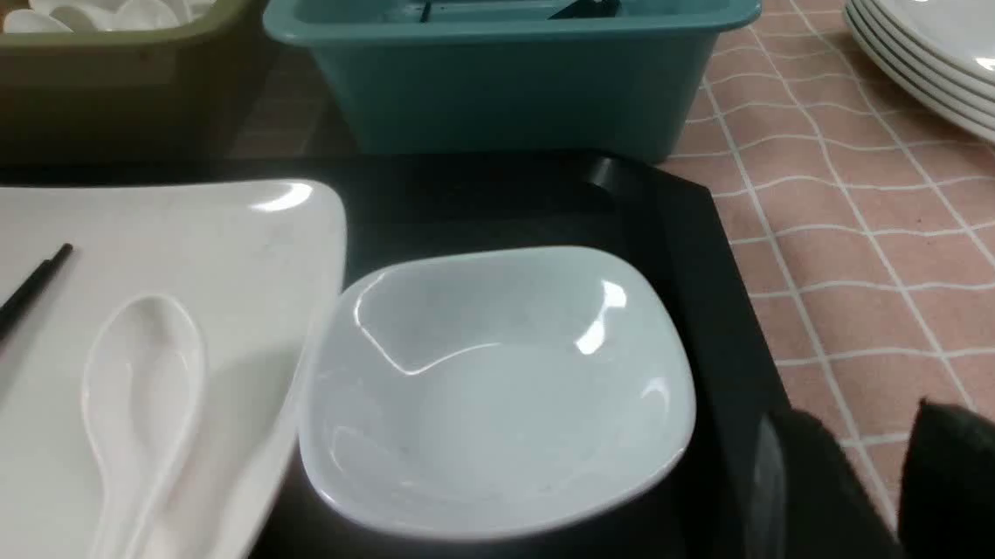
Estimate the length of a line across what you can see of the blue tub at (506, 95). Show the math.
Actual size ~ 18.7 cm
Edge pixels: (295, 46), (713, 46)
Size in pixels = 713 - 295 = 418 px
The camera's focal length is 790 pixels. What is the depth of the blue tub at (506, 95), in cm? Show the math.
Distance = focal length * actual size / size in pixels = 790 * 18.7 / 418 = 35.3 cm
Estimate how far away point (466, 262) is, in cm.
31.6
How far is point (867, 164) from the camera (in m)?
0.435
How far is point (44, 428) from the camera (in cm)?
28.6
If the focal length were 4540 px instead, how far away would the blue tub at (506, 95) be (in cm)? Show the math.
Distance = focal length * actual size / size in pixels = 4540 * 18.7 / 418 = 203.1 cm
